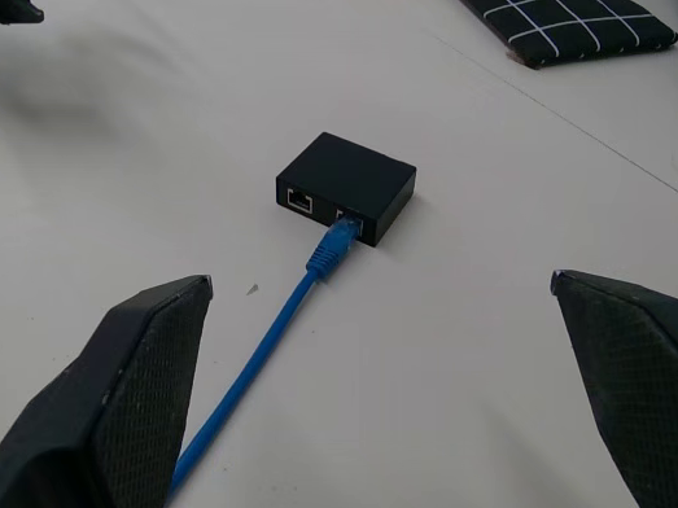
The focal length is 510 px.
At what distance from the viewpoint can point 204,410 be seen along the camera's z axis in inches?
6.97

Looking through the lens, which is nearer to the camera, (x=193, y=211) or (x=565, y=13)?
(x=193, y=211)

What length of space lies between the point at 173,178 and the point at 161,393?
202mm

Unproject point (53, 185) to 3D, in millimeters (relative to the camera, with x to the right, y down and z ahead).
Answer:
(-142, -34, 250)

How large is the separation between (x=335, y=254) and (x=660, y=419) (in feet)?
0.512

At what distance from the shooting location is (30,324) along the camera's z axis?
0.197 meters

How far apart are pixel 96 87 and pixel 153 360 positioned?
0.288 m

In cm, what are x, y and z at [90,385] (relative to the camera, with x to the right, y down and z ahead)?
(-3.1, 1.6, 6.2)

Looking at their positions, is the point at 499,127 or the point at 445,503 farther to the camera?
the point at 499,127

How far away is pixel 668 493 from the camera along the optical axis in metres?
0.070

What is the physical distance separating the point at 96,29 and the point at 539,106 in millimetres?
307

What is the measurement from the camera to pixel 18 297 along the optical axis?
8.08 inches

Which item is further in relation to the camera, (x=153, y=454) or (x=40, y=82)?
(x=40, y=82)

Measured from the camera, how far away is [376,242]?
236mm

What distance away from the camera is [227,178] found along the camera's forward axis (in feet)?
0.860

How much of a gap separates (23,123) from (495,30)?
0.335 m

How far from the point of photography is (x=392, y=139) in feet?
0.962

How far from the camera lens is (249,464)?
0.166 m

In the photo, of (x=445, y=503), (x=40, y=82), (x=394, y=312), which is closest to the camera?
(x=445, y=503)

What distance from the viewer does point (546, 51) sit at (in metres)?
0.358

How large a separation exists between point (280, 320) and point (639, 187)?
21.7cm

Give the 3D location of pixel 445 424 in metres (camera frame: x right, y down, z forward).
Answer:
(0.037, 0.059, 0.179)

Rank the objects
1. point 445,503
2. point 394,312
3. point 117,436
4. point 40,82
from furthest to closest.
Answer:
1. point 40,82
2. point 394,312
3. point 445,503
4. point 117,436
